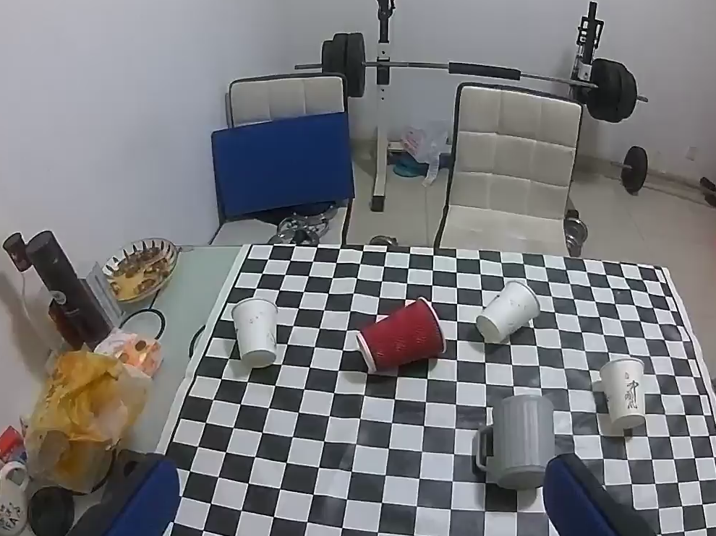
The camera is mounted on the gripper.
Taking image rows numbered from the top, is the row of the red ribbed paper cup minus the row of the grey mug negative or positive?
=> negative
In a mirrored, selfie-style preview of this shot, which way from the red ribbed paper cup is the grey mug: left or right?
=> left
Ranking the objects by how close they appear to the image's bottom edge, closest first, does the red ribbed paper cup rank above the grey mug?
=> no
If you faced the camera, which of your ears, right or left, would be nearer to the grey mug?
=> left
